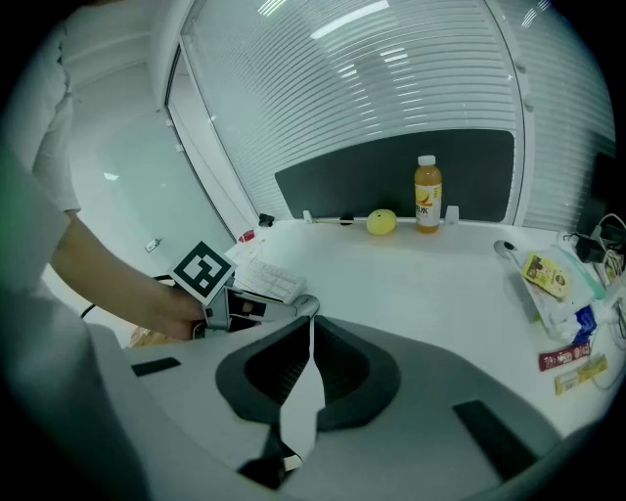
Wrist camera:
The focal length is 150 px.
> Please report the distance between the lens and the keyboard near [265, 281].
0.379 meters.
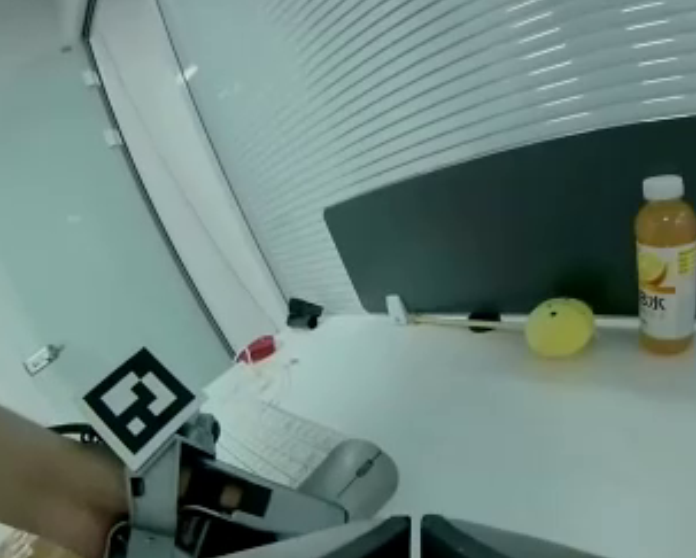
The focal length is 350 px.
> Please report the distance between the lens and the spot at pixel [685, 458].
0.173 meters.
